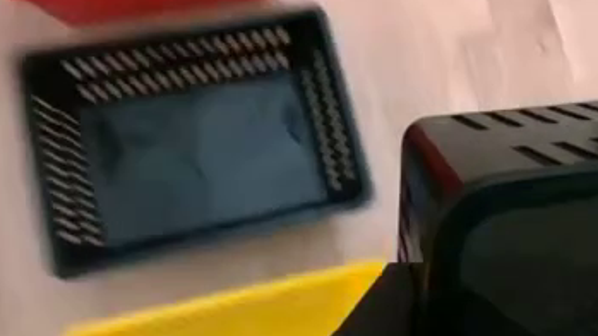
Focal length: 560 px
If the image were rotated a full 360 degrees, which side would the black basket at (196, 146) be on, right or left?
Left
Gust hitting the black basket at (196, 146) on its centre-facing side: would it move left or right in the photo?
Left
